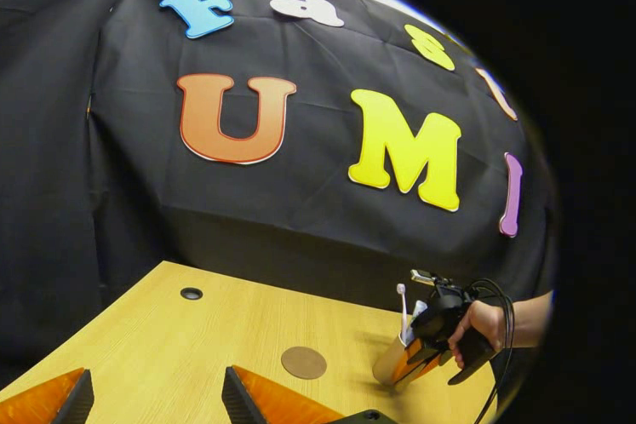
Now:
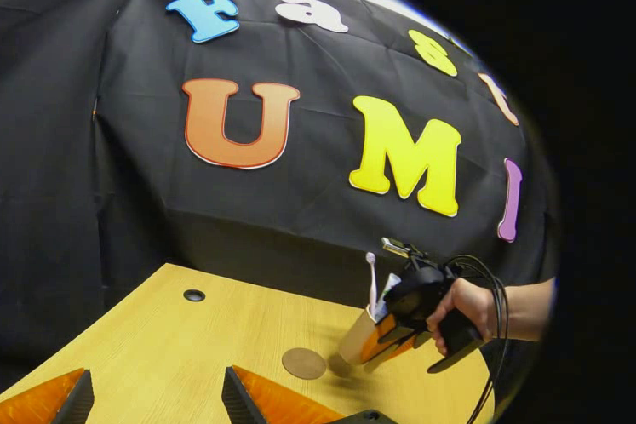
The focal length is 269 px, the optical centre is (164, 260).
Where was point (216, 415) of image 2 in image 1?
[215, 414]
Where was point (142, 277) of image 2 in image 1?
[139, 275]
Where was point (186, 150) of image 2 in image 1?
[182, 146]
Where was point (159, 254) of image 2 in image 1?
[156, 252]
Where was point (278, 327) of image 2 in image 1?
[278, 325]
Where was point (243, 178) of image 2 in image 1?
[239, 173]
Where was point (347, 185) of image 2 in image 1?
[347, 179]
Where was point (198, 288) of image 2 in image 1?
[196, 286]
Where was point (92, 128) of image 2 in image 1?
[86, 125]
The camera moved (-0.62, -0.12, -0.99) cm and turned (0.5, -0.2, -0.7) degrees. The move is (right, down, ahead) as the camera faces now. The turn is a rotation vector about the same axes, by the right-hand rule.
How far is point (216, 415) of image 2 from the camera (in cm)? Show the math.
In image 1: (215, 414)
Lens distortion: too large to triangulate
Depth ≈ 29.9 cm
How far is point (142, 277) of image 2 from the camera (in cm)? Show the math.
In image 1: (139, 275)
Lens distortion: small
Corrected for the turn = (139, 275) rotated by (-0.5, 0.2, 0.7) degrees = (140, 277)
Parallax in x = 140 − 142 = -2 px, too small to triangulate
Depth ≈ 88.3 cm
